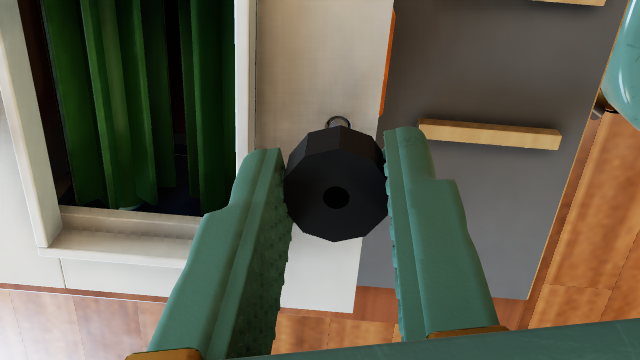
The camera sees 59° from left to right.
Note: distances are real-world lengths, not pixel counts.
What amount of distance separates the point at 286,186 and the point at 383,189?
0.95 inches

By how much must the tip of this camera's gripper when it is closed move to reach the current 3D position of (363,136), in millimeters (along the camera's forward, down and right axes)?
(-8, -9, 6)

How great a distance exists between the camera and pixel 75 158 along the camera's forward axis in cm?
21.3

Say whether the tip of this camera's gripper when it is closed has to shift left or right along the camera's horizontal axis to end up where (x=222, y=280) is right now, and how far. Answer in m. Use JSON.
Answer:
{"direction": "left", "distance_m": 0.023}

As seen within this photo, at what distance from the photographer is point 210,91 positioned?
0.199 metres

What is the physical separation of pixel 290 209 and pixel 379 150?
28mm

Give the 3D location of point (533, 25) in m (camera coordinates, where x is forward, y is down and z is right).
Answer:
(0.255, -0.070, 0.097)

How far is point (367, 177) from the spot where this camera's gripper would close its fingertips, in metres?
0.017

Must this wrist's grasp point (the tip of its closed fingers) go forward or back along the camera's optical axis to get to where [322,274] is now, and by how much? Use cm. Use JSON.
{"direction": "forward", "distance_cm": 5.2}

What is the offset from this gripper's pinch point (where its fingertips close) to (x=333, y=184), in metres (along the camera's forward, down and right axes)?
(-0.013, 0.004, -0.001)

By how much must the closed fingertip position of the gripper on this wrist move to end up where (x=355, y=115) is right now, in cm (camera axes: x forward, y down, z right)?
(1.9, -1.7, 0.6)

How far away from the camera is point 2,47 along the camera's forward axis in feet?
0.507

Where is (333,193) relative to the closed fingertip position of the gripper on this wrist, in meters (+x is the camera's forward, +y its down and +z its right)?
(-0.004, 0.006, -0.001)

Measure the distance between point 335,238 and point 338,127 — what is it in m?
0.029

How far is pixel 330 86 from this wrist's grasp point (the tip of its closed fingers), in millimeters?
30

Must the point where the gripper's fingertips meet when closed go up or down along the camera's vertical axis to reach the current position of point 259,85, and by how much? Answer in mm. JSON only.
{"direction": "up", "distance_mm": 26}

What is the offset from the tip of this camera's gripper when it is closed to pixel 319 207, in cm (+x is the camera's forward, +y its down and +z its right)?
(-1.0, 1.0, -0.5)

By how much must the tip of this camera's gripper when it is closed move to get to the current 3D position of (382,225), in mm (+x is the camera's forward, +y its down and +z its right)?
(162, 28, 30)

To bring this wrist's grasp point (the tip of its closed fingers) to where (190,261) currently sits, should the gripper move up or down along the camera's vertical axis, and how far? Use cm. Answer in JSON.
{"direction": "down", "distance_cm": 1.9}

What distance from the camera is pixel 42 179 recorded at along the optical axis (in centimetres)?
18.2
